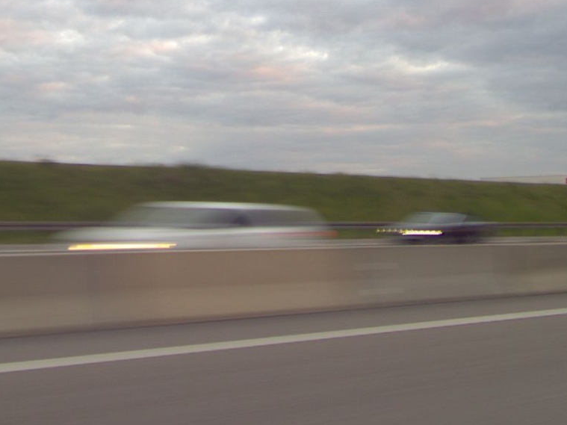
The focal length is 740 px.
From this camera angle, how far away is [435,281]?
11443 millimetres

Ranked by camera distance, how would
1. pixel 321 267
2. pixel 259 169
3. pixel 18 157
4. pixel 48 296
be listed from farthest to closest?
1. pixel 259 169
2. pixel 18 157
3. pixel 321 267
4. pixel 48 296

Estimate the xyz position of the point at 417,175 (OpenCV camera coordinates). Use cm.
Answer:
(860, -239, 5033)

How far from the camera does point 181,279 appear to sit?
8746mm

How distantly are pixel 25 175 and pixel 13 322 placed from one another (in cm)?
2611

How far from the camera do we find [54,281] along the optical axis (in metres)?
7.75

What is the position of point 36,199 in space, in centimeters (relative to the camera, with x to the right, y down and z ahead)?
(-1067, -52, 3062)

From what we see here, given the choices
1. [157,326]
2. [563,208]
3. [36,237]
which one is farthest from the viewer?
[563,208]

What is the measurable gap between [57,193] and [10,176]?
221 cm

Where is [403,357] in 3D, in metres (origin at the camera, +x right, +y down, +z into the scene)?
(1.12, 1.34, 7.33)

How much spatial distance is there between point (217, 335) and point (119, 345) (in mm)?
1119

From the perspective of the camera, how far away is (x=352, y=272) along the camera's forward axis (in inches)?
412

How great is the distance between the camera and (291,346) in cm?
758

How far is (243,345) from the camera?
7.45m

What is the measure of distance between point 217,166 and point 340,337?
105 ft

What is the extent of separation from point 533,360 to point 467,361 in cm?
72

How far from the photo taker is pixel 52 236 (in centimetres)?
2857

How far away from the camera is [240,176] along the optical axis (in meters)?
39.7

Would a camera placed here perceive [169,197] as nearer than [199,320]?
No

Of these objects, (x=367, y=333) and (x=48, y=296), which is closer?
(x=48, y=296)

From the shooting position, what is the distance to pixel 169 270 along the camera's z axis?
8.62 metres

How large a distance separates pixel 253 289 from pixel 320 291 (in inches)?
42.5

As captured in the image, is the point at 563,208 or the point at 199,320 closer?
the point at 199,320
